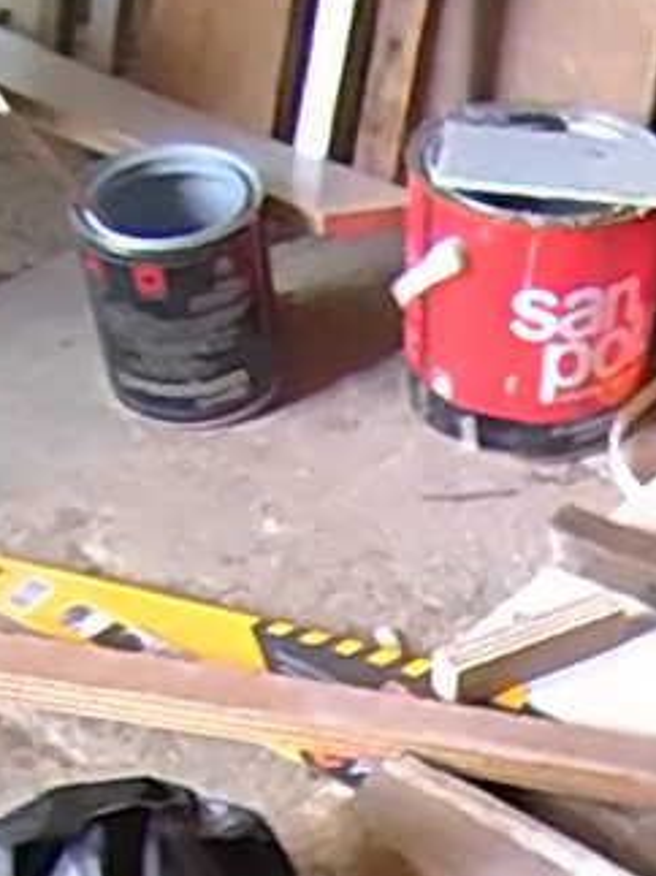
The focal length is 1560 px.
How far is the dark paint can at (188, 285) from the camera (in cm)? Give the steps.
Edges: (176, 143), (176, 424)
Actual size: about 16.8 cm
Size in the image = 424 - 143 = 281 px
Distance = focal length * actual size / size in the image = 1560 * 16.8 / 281 = 93.3 cm
